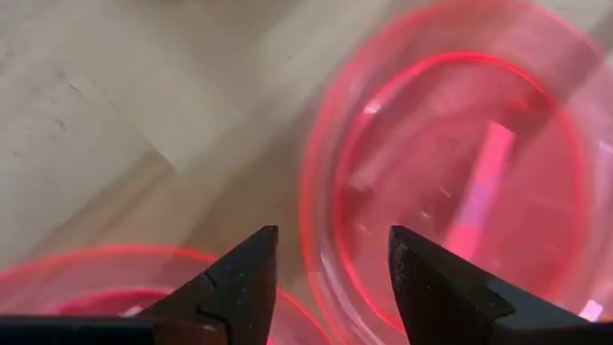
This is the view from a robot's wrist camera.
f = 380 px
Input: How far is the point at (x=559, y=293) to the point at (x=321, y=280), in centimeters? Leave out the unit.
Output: 11.9
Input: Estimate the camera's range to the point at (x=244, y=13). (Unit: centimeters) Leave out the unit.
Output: 13.3
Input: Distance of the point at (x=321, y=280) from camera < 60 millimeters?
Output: no
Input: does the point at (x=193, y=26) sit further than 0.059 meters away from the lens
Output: yes
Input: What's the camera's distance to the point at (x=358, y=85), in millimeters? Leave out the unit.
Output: 146
